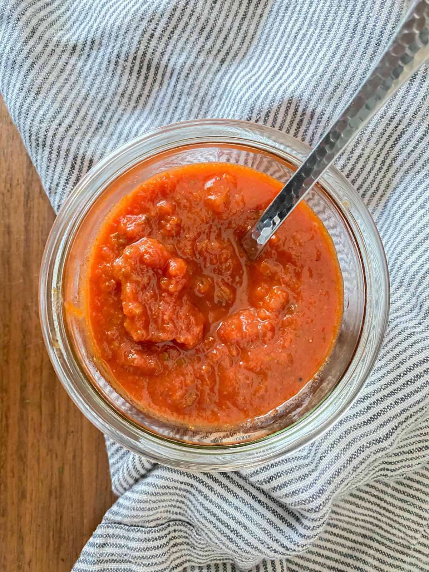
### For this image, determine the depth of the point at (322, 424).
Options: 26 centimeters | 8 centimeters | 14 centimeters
26 centimeters

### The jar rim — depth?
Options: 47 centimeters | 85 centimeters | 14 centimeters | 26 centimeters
26 centimeters

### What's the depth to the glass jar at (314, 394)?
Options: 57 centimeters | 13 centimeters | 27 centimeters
27 centimeters

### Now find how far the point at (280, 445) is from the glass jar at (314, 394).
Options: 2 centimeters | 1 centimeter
2 centimeters

